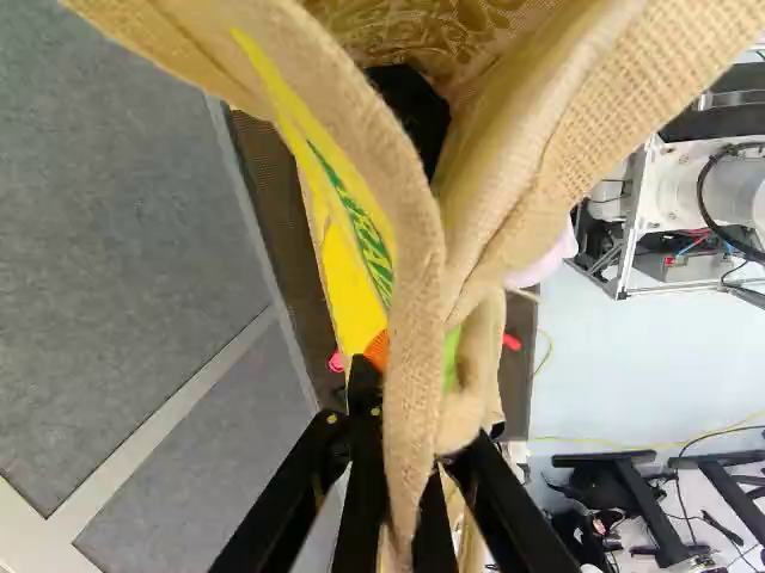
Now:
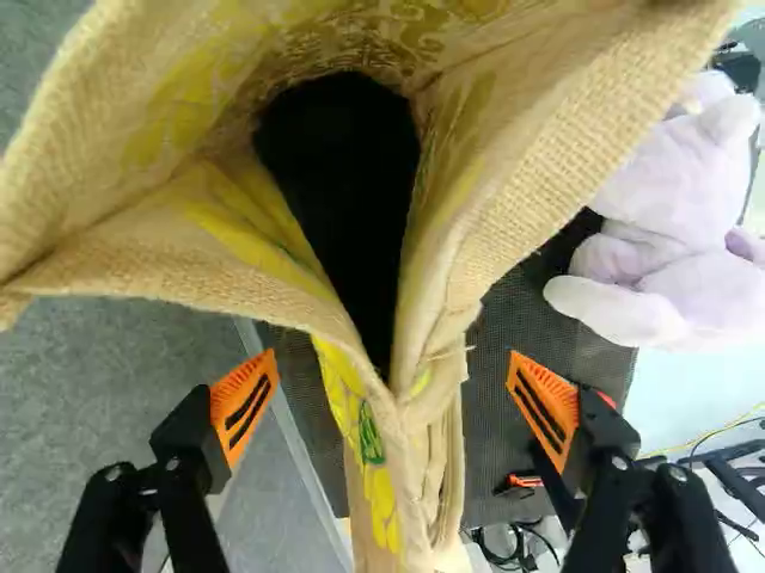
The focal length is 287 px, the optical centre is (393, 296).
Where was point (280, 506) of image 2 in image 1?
[279, 383]
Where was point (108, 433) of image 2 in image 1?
[192, 287]
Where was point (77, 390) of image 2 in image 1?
[181, 263]
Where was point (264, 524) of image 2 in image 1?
[267, 384]
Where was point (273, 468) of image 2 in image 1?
[276, 357]
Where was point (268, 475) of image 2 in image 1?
[272, 359]
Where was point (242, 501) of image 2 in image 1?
[253, 361]
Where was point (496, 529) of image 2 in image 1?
hidden
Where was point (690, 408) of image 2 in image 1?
[680, 406]
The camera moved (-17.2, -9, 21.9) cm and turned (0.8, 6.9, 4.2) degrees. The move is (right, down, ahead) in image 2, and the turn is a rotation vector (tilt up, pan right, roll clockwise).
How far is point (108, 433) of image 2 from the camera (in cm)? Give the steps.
Match in image 1: (192, 287)
Lens distortion: too large to triangulate
Depth ≈ 21.8 cm
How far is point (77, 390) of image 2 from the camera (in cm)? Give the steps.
Match in image 1: (181, 263)
Lens distortion: too large to triangulate
Depth ≈ 20.2 cm
